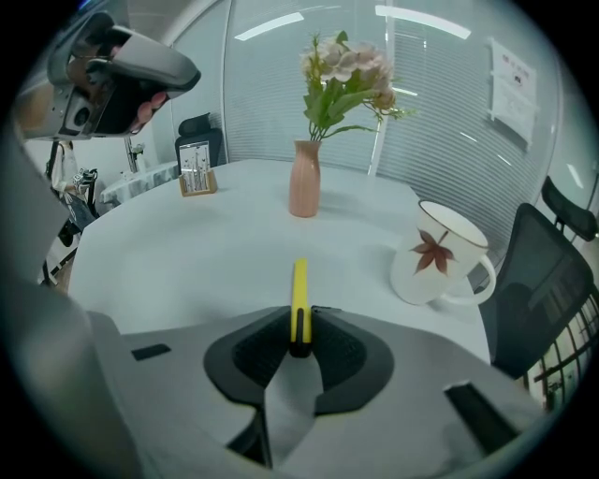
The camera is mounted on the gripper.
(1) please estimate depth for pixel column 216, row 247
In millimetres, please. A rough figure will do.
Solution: 188
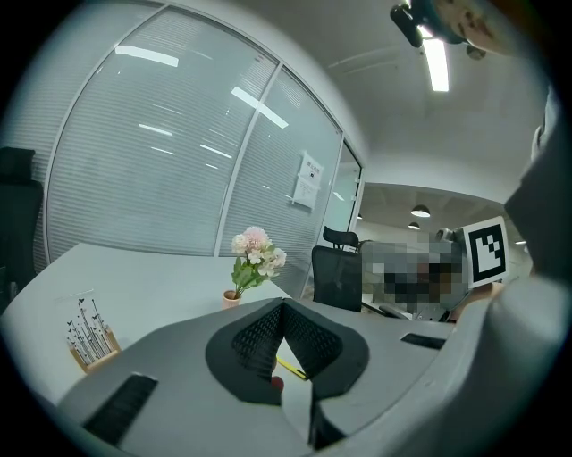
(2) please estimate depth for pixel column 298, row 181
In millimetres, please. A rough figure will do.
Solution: 1125
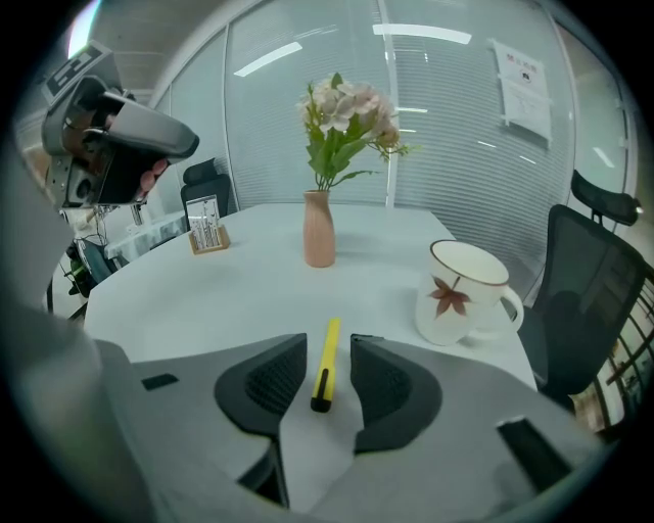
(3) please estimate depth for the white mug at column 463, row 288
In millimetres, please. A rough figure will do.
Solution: 91
